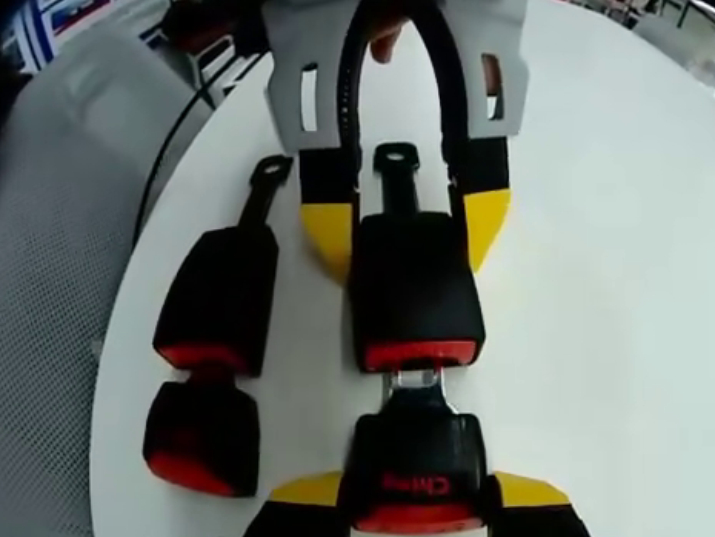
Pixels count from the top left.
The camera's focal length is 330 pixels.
(1) Distance to pixel (x=431, y=156) exceeds distance to pixel (x=465, y=91) by how much (inches)?
Solution: approximately 4.2 inches
(2) Distance to pixel (x=306, y=382) exceeds distance to pixel (x=428, y=463) by how much (inches)?
Solution: approximately 1.9 inches
(3) What's the depth to pixel (x=661, y=465) (inches)?
Solution: approximately 3.6 inches
(4) Estimate how far from the lens pixel (x=475, y=462) is. Measure in inches.
Solution: approximately 3.8 inches
(5) How far is pixel (x=428, y=463) away from pixel (x=306, y=382) (inches)?
Solution: approximately 2.8 inches
(6) distance from camera to pixel (x=620, y=377) (inches)?
Solution: approximately 4.9 inches
(7) Kindly provide the distance between pixel (x=431, y=156) and pixel (x=465, y=91). Measure in inches.
Solution: approximately 4.2 inches
